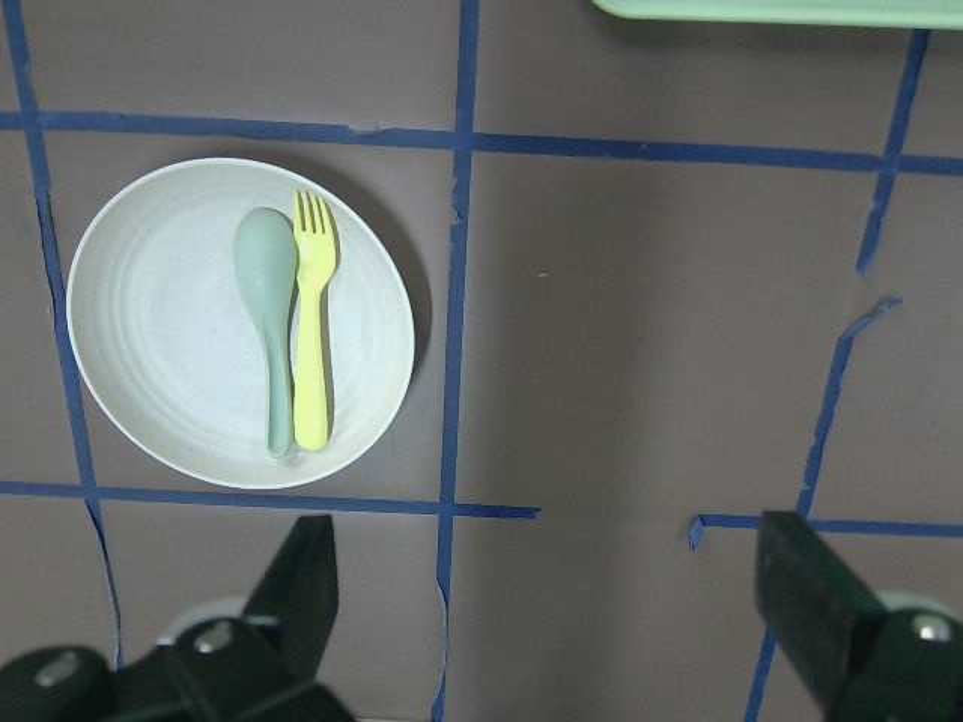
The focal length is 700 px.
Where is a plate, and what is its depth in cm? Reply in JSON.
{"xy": [167, 363], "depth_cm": 43.1}
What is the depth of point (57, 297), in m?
0.425
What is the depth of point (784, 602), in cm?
13.0
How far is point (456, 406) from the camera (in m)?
0.447
